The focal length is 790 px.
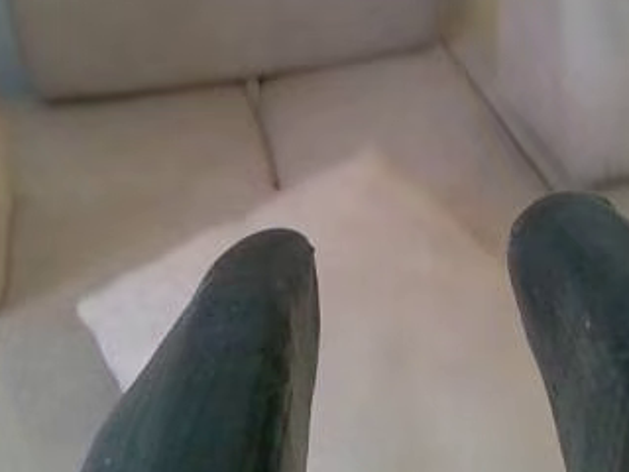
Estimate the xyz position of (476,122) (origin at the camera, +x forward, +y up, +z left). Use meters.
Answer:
(0.933, 0.134, -0.194)

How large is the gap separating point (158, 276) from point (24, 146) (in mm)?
460

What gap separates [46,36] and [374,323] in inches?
25.94

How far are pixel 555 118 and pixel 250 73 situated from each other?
1.356 ft

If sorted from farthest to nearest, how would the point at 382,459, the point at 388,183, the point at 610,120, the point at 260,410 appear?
the point at 610,120, the point at 388,183, the point at 382,459, the point at 260,410

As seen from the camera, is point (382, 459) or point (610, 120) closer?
point (382, 459)

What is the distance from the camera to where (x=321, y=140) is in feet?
3.03

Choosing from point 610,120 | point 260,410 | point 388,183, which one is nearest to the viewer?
point 260,410

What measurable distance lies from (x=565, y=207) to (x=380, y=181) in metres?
0.53

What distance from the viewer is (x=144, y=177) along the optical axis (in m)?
0.89

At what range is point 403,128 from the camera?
0.93 meters

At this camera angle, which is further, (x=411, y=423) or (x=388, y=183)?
(x=388, y=183)

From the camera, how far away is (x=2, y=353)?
2.271 ft

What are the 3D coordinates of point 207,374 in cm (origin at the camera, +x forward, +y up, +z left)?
(6.6, -1.1, 0.9)

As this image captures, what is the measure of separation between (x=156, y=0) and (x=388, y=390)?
67.0cm

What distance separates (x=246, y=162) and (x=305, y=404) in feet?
2.73

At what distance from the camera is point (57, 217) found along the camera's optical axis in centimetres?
85.5

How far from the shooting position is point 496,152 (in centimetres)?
88.9

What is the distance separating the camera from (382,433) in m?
0.44

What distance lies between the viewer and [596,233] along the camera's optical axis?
0.09m

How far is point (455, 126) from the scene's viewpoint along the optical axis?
0.93 meters

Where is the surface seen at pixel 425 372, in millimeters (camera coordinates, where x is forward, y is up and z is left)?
(465, -79, -64)

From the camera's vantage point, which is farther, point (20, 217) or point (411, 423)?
point (20, 217)
